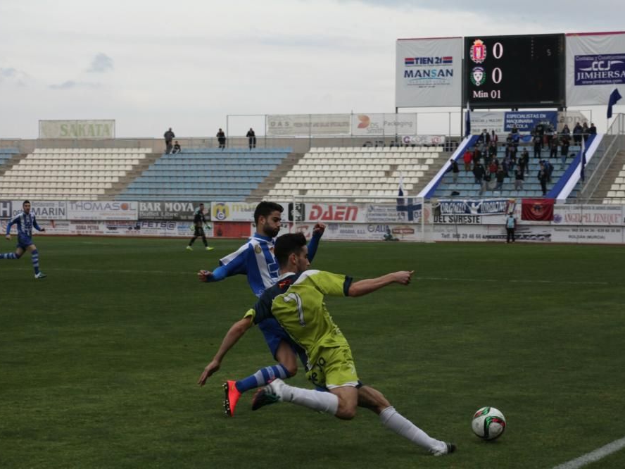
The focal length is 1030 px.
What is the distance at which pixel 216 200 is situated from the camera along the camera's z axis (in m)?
60.5

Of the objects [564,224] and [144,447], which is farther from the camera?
[564,224]

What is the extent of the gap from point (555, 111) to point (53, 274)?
39569 millimetres

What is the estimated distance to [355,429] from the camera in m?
8.73

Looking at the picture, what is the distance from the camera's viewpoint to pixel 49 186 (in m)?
67.1

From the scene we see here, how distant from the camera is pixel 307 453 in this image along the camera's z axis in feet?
25.8

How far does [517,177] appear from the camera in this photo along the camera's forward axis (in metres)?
54.2

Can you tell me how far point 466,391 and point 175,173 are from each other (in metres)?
56.8

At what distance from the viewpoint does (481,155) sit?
57461 mm

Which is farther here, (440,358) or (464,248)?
(464,248)

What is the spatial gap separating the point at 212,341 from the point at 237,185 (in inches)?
1932

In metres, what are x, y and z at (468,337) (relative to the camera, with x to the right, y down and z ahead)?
(2.21, 1.46, 14.52)

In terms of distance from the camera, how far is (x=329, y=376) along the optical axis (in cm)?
774

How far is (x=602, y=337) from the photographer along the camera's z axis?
14469 mm

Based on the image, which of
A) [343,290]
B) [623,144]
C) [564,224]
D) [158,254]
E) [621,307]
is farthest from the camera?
[623,144]

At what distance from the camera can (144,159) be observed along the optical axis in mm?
69212

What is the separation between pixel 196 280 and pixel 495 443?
17843 mm

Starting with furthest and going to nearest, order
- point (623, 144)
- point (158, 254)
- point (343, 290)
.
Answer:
point (623, 144) → point (158, 254) → point (343, 290)

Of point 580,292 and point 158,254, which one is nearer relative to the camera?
point 580,292

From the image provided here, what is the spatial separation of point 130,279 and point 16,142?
2134 inches

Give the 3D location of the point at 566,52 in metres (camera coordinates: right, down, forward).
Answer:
(14.57, -10.45, 58.77)

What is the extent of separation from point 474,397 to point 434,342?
4.03 meters

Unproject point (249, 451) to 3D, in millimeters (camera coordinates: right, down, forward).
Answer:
(-485, 1670, 7891)
